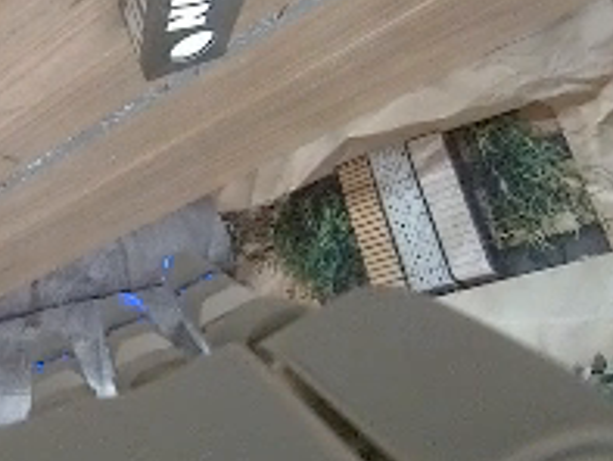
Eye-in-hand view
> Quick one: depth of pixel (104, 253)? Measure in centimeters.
75.0
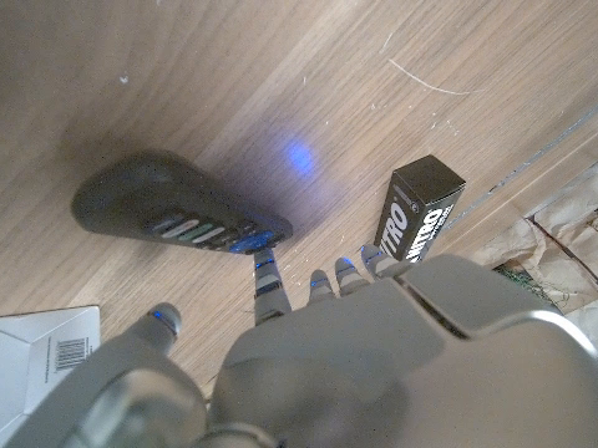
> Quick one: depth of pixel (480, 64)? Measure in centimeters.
19.5
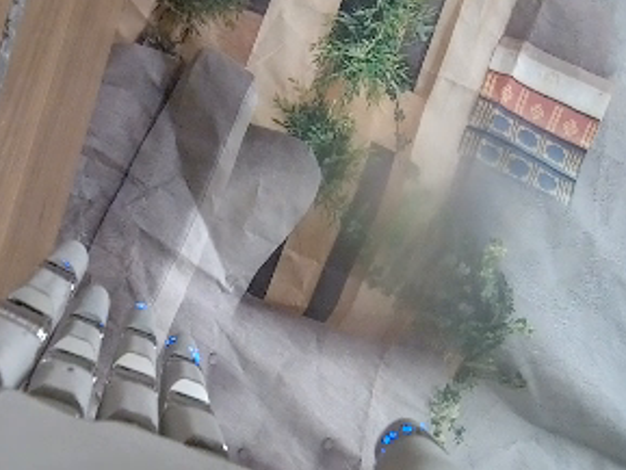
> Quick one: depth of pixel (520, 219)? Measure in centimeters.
63.8
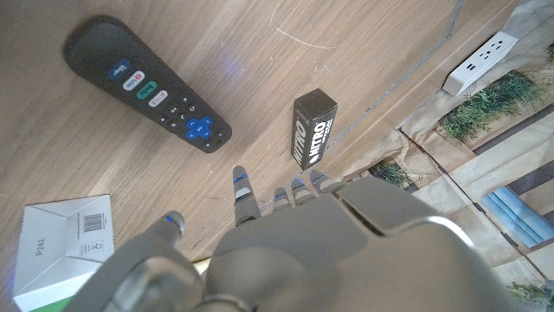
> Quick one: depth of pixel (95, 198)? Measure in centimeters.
20.7
